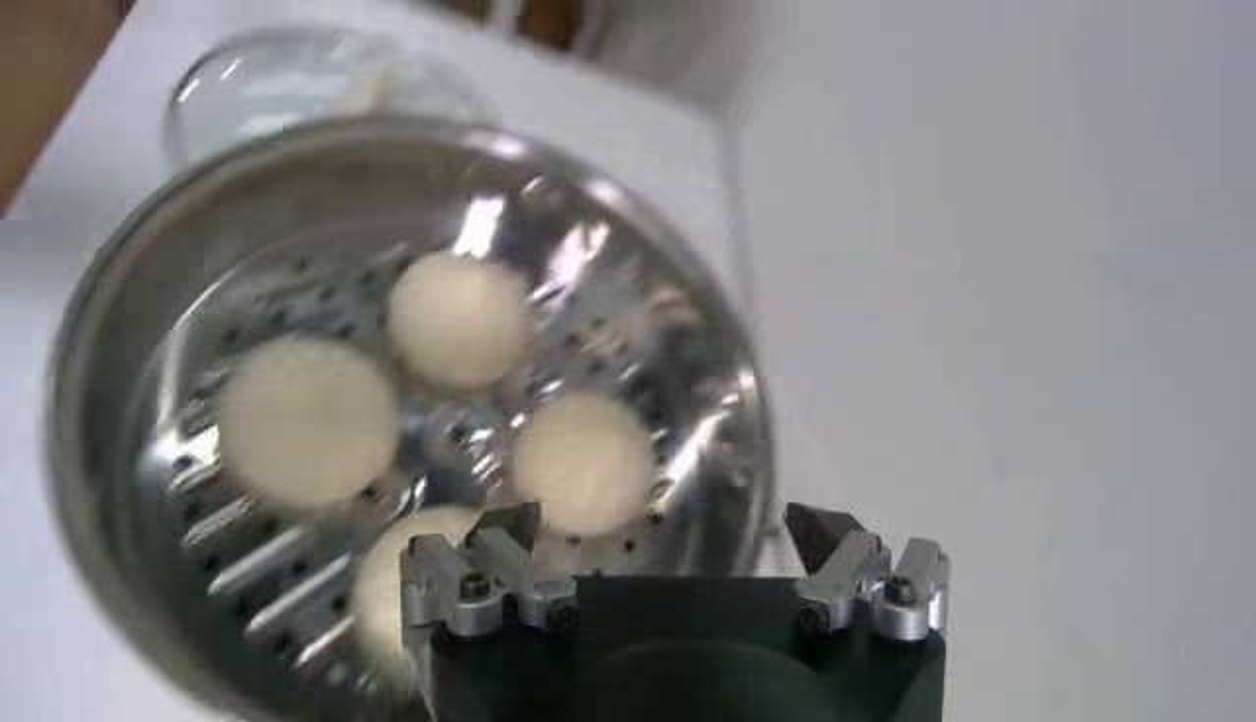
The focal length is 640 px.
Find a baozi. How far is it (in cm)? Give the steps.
Position in the image: (458, 320)
Endpoints: (389, 306), (526, 337)
Apparent size = √((526 - 389)² + (337 - 306)²) = 140 px
Physical size ≈ 7.2 cm
Depth = focal length · physical size / apparent size = 640 · 7.2 / 140 = 32.9 cm
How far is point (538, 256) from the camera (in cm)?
40.4
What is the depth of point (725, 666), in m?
0.132
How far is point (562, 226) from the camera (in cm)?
39.1
